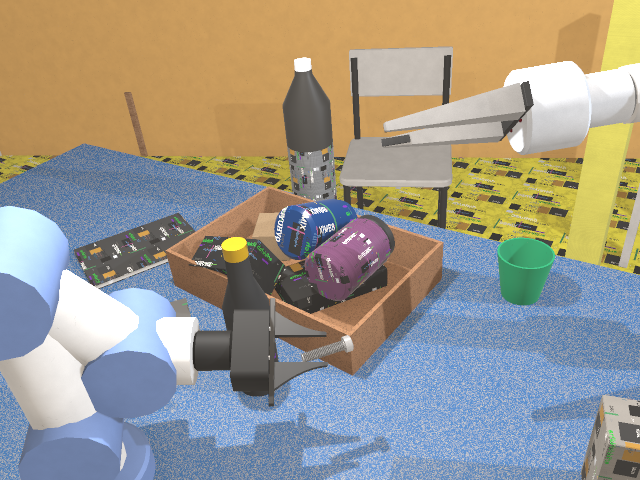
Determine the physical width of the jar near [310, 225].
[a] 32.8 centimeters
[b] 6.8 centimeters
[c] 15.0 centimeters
b
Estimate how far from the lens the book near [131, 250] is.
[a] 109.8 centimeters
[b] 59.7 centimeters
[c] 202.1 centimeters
a
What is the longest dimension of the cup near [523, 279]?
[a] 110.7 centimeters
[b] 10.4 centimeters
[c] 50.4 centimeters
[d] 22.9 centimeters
b
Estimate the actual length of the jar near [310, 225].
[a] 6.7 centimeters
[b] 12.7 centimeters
b
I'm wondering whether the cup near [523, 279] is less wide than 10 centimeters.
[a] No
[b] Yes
b
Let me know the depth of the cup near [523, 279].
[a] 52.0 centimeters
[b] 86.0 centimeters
b
